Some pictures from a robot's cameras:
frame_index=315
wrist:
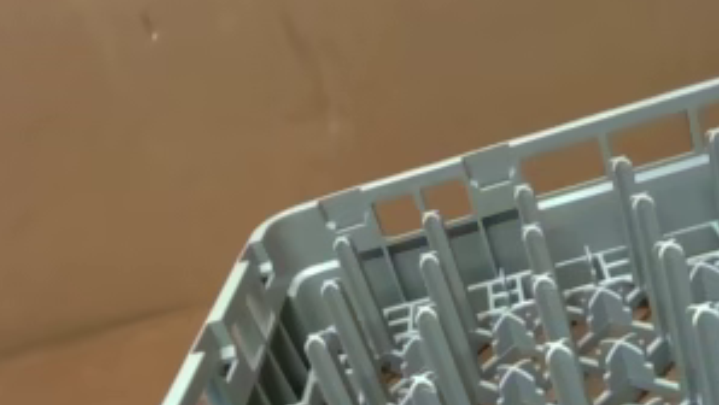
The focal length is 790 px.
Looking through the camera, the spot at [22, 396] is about 0.652 m away.
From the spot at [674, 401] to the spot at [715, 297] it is 0.081 m.
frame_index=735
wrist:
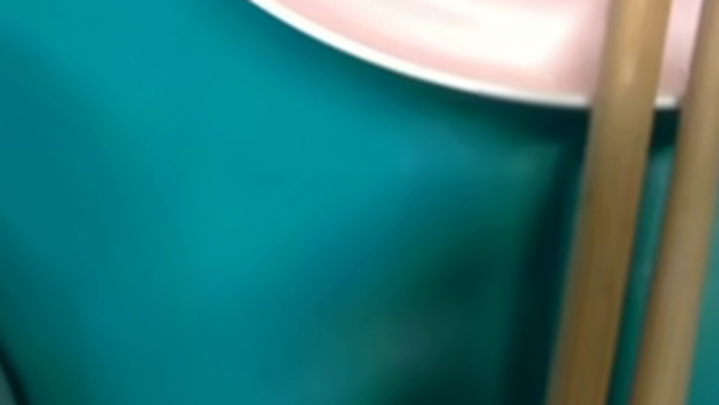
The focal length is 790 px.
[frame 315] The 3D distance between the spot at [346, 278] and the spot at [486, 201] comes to 0.098 m.
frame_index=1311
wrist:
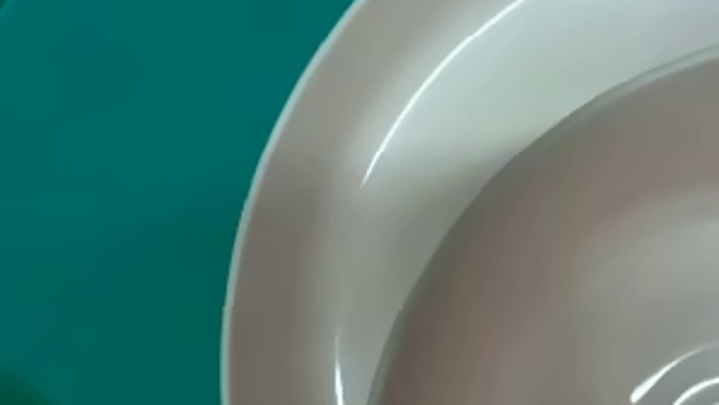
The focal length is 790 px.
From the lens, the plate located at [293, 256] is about 0.139 m away.
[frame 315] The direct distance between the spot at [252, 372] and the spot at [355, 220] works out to 0.133 m.
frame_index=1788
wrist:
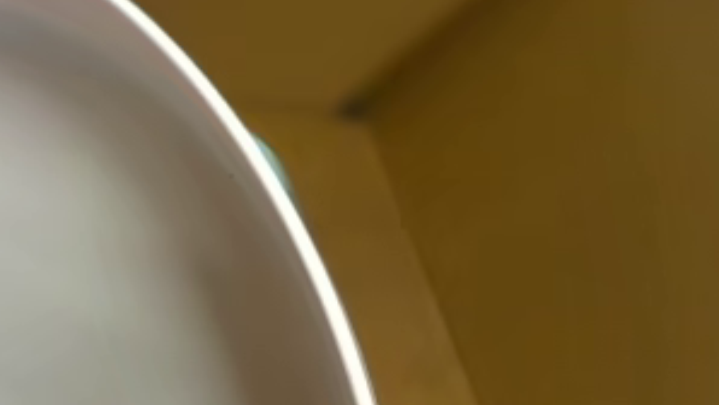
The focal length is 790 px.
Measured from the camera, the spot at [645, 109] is 0.590 m away.
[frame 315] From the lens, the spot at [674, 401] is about 0.348 m away.
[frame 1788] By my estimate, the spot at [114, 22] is 0.106 m from the camera.
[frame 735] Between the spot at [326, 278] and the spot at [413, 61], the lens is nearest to the spot at [413, 61].
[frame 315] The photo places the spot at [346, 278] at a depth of 0.485 m.
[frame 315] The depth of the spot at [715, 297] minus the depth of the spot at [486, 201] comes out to -0.076 m.
